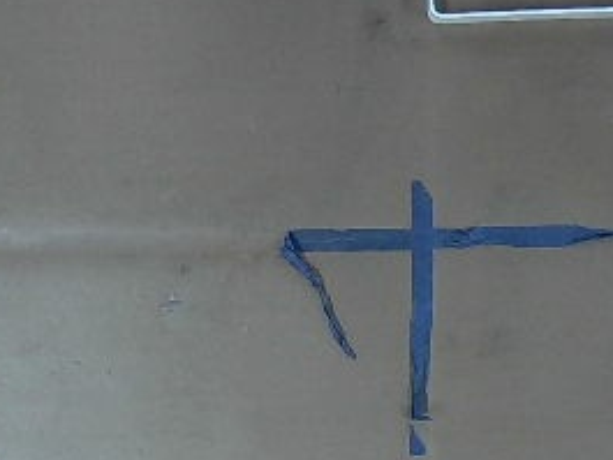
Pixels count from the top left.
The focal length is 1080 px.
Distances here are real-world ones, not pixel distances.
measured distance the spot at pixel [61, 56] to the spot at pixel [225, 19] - 8 centimetres
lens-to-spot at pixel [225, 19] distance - 50 centimetres
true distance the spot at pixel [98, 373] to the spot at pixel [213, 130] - 13 centimetres
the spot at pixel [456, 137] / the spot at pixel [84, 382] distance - 21 centimetres
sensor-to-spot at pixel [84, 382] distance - 50 centimetres
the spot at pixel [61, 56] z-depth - 50 centimetres
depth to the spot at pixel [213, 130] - 50 centimetres
